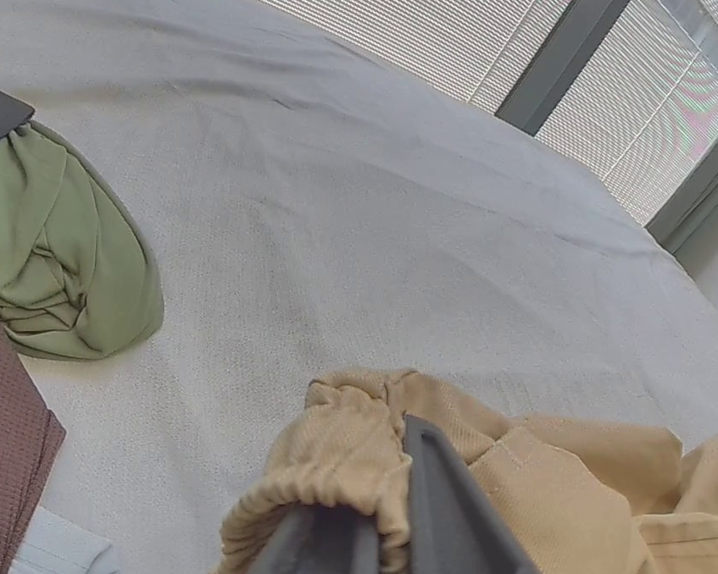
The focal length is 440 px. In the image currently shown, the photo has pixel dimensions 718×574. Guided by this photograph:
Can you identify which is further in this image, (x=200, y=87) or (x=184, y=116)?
(x=200, y=87)

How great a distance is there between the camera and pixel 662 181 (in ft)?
5.535

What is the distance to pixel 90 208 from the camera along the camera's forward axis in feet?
0.709

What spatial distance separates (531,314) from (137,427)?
377 millimetres

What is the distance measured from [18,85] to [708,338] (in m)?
1.096

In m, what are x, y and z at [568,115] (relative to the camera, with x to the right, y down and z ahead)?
(0.741, -0.583, 1.359)

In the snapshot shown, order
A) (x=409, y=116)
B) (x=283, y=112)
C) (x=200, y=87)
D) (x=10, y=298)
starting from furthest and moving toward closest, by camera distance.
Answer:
(x=409, y=116) > (x=283, y=112) > (x=200, y=87) > (x=10, y=298)

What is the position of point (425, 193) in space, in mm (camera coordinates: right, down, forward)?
(84, -116, 535)

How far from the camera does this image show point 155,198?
0.292m

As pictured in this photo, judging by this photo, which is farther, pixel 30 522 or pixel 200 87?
pixel 200 87

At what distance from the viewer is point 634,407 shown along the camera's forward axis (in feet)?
1.338

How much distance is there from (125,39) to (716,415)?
0.886 metres

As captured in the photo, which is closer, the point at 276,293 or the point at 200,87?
the point at 276,293

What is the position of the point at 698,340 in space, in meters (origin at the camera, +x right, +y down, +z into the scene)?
(0.620, 0.126, 0.689)

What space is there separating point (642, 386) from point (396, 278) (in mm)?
327

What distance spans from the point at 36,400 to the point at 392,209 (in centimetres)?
36.5

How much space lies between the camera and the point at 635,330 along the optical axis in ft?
1.827

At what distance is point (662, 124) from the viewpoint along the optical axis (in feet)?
4.786

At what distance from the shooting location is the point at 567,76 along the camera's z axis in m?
1.214

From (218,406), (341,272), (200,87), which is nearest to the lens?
(218,406)

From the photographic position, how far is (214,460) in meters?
0.203

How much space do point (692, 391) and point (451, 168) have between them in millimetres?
481

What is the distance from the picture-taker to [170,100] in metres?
0.379
